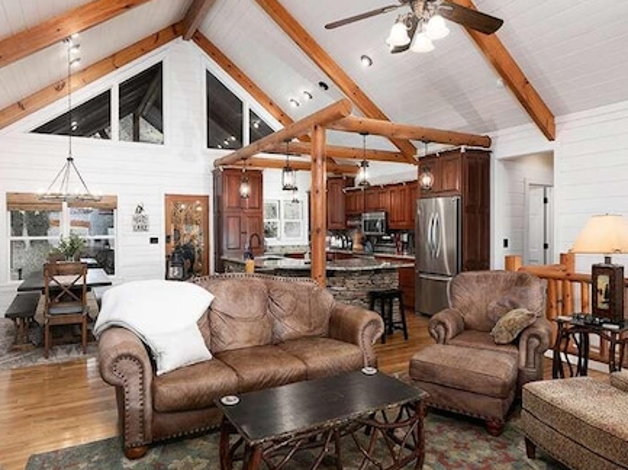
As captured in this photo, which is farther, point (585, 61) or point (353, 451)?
point (585, 61)

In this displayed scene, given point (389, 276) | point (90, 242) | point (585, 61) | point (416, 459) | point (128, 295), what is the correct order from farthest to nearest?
point (90, 242) → point (389, 276) → point (585, 61) → point (128, 295) → point (416, 459)

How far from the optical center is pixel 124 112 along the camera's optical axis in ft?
26.4

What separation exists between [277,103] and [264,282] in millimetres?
5980

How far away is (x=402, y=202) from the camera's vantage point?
27.8ft

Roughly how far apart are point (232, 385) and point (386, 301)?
330 cm

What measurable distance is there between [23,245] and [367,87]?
619 centimetres

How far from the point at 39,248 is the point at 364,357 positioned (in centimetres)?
638

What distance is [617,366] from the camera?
3.78m

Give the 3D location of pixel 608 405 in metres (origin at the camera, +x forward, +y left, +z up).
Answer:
(2.40, -1.57, -0.91)

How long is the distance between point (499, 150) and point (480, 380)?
4.38 m

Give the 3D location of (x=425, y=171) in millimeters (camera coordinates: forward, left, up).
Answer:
(6950, -1735, 985)

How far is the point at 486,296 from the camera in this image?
158 inches

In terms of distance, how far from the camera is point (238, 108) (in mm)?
9097

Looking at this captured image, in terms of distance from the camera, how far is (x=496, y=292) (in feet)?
13.1

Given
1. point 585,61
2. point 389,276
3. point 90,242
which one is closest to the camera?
point 585,61

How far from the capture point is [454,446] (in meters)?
2.96

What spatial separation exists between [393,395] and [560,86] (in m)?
4.43

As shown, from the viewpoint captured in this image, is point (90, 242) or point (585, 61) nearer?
point (585, 61)

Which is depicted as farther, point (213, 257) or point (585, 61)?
point (213, 257)

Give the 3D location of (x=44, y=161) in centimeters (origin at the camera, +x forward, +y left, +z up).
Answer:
(733, 448, 122)

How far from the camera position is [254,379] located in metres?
3.07

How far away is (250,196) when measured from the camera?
8.79 metres
